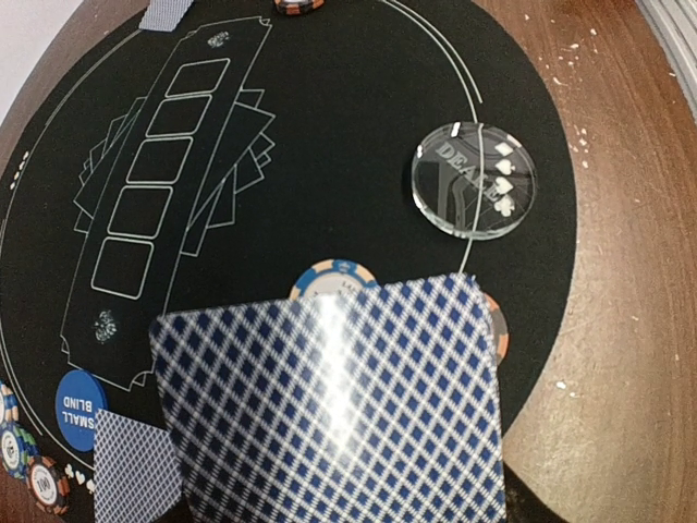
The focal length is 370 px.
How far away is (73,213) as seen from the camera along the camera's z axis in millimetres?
204

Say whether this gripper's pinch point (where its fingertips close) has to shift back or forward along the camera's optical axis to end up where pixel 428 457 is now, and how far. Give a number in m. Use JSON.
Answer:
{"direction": "back", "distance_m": 0.033}

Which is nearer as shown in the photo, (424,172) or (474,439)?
(474,439)

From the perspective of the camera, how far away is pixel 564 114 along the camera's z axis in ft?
0.575

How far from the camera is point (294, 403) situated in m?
0.057

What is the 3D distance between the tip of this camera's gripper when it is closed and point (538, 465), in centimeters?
9.1

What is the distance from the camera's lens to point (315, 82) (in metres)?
0.200

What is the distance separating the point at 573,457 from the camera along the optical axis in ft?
0.424

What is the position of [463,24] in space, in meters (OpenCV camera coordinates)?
(0.071, -0.167, 0.202)

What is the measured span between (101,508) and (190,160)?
8.36 inches

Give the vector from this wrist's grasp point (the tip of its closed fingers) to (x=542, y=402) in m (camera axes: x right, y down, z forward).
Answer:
(0.079, 0.003, 0.045)

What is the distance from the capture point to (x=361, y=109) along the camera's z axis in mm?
189

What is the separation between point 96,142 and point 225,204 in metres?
0.151

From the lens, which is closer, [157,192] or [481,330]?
[481,330]

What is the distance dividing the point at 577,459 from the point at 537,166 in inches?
5.60

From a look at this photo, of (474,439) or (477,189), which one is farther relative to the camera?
(477,189)

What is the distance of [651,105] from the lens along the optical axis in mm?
170

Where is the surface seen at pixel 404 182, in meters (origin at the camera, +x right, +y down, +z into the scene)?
(0.022, -0.043, 0.172)

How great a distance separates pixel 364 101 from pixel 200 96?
11.4 cm

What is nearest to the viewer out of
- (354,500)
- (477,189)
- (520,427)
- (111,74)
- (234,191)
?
(354,500)

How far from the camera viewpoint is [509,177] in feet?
0.529

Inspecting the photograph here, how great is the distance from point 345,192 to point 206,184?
0.265 ft

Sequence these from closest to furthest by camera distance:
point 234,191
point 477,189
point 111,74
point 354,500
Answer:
point 354,500, point 477,189, point 234,191, point 111,74

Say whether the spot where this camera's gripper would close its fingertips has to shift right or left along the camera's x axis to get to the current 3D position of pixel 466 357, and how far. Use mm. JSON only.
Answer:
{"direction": "right", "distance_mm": 18}

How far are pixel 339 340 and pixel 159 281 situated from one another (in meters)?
0.156

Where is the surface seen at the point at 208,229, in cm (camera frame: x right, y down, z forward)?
(-7.9, -2.3, 18.1)

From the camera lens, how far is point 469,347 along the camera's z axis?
64mm
